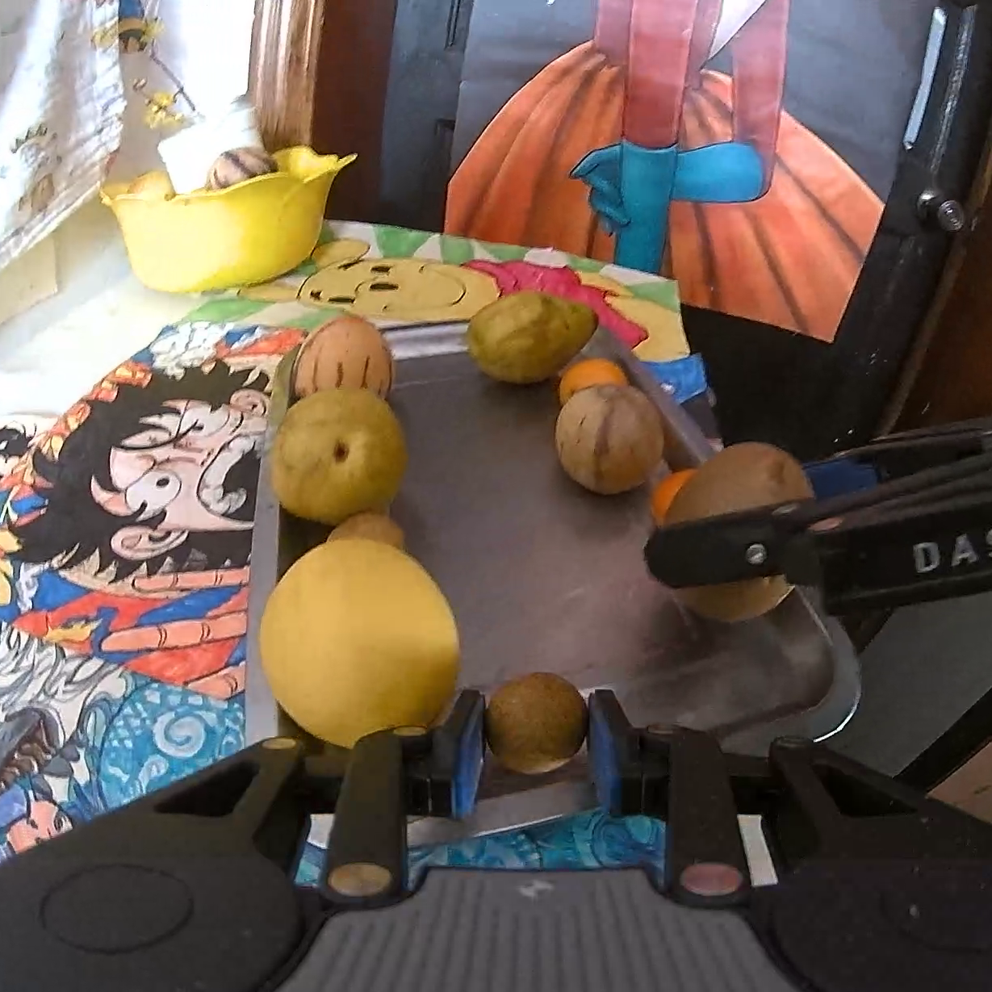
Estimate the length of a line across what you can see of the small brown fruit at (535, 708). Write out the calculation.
Actual size: about 2.7 cm
Edges: (535, 672), (535, 774)
Size in the image = 774 - 672 = 102 px
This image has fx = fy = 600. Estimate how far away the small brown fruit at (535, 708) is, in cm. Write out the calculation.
Distance from the camera = focal length * actual size / size in the image = 600 * 2.7 / 102 = 15.9 cm
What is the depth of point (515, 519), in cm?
24.7
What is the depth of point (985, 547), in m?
0.09
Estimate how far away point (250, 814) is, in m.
0.07
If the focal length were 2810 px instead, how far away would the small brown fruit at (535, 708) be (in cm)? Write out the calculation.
Distance from the camera = focal length * actual size / size in the image = 2810 * 2.7 / 102 = 74.4 cm
